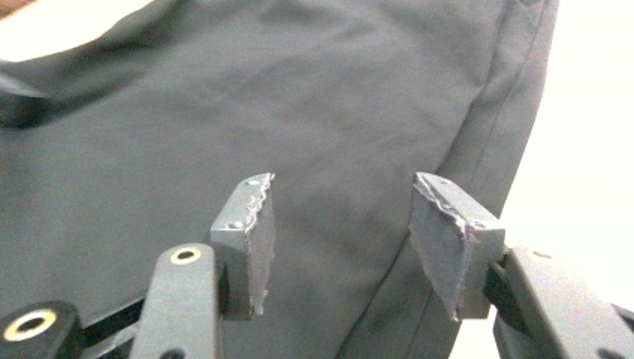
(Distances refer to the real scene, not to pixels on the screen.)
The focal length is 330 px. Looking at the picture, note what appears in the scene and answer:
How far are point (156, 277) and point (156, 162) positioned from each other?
5.37 inches

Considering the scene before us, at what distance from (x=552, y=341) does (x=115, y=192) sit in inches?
7.44

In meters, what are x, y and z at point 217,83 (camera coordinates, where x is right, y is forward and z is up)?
(-0.064, 0.210, 0.062)

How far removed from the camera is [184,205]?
0.171 meters

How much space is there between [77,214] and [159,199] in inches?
1.64

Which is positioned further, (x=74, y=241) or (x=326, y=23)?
(x=326, y=23)

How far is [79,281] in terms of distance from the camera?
0.494 ft

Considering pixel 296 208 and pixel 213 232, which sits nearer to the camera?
pixel 213 232

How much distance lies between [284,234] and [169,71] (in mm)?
136

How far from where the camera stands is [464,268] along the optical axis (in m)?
0.070

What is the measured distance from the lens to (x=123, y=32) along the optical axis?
0.216m

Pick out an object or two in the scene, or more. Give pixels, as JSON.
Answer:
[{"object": "cloth", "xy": [299, 96]}]

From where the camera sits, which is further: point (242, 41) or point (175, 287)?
point (242, 41)

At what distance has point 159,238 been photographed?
165 mm

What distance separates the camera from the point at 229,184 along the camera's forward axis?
17.9cm

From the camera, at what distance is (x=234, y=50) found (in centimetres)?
22.6

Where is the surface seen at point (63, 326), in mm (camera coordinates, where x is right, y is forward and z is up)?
(-42, 53, -24)

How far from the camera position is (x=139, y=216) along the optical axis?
0.552 feet
